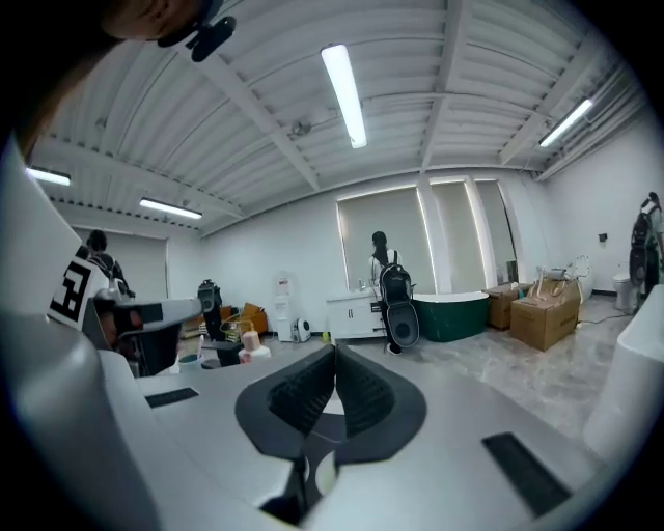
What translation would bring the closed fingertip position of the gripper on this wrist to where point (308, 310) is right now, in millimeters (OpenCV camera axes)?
(-529, 940, 3245)

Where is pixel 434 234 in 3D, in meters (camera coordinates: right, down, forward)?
(1.967, -0.597, 2.717)

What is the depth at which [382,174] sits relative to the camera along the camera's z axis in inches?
108.76

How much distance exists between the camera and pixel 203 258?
436.5cm

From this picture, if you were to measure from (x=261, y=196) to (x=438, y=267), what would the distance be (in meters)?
4.12

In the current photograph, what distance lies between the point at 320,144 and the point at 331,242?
185.2 centimetres

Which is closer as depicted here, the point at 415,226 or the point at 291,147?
the point at 291,147

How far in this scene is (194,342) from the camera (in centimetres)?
272.0

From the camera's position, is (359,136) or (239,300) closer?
(359,136)

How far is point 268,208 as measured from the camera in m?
3.50

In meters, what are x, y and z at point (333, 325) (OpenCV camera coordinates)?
(0.009, 1.024, 2.591)

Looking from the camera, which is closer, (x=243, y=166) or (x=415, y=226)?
(x=243, y=166)

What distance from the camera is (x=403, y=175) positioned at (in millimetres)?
2923

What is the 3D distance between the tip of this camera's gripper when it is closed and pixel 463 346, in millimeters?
2564

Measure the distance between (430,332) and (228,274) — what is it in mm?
4939

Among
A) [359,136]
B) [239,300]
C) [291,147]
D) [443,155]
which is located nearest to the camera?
[359,136]

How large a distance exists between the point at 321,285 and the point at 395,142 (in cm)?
307.2

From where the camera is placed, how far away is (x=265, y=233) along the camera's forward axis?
369.6cm

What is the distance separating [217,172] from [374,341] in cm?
411.4

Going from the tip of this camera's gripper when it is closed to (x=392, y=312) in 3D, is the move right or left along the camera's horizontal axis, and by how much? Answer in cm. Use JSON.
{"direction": "right", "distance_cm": 75.0}

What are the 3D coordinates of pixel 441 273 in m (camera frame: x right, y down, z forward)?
(2.066, 0.148, 2.644)

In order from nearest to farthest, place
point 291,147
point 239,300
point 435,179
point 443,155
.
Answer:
point 291,147, point 443,155, point 435,179, point 239,300

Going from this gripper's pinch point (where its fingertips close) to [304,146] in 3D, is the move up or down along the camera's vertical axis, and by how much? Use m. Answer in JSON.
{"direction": "up", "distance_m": 1.954}

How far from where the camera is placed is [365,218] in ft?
10.48

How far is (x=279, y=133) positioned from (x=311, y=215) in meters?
1.88

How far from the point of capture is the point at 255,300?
12.220 ft

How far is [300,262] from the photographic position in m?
3.43
